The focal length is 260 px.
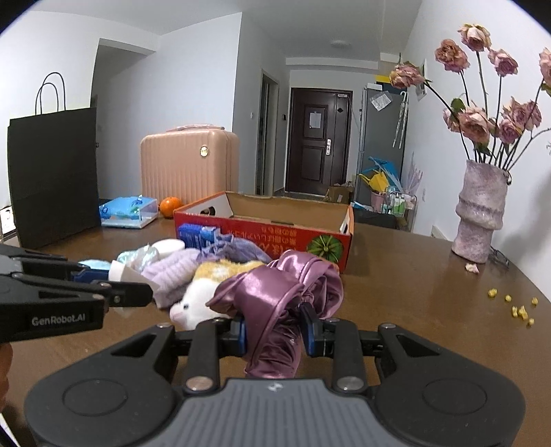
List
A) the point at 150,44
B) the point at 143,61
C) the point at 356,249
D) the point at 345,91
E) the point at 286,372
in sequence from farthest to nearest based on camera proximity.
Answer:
the point at 345,91
the point at 143,61
the point at 150,44
the point at 356,249
the point at 286,372

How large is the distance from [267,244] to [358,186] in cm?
285.9

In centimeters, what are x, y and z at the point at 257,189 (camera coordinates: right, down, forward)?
(-29.1, -89.9, 389.1)

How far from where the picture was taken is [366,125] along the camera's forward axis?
105.08 inches

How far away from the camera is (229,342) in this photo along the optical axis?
0.300 feet

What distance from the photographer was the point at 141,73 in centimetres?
273.3

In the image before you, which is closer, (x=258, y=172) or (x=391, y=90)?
(x=391, y=90)

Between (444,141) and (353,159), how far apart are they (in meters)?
3.37

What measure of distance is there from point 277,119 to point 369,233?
3906 mm

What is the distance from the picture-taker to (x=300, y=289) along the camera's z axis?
0.363ft

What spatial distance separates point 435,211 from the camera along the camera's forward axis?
141.2 cm

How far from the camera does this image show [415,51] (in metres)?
1.76

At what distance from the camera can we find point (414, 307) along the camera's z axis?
1.080 ft

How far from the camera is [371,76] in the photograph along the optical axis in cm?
366.7

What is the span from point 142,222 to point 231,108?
2.58 metres

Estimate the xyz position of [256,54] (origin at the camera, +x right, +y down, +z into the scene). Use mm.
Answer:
(-270, -2630, 2743)

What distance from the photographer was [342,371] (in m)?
0.06

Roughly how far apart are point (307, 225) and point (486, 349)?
1.597 ft

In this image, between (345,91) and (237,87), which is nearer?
(237,87)

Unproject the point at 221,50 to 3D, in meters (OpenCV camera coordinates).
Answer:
(-0.663, -2.389, 2.360)

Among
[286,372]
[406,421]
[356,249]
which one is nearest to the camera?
[406,421]

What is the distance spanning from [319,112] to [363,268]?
4.71 metres

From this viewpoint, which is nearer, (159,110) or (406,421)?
(406,421)
